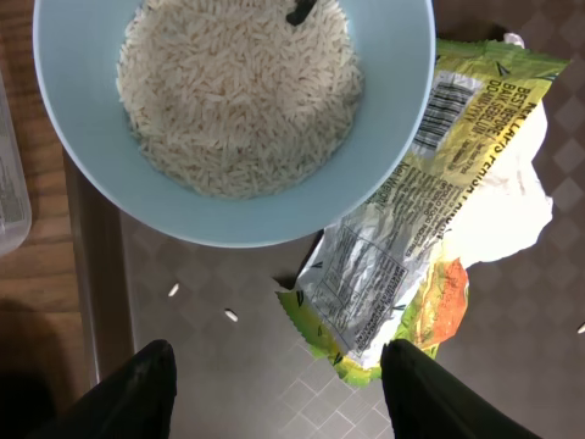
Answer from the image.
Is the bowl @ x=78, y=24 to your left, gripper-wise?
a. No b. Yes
b
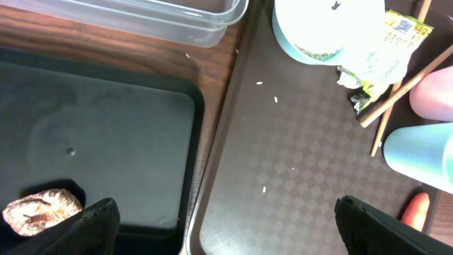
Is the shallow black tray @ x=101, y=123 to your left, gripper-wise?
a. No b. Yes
b
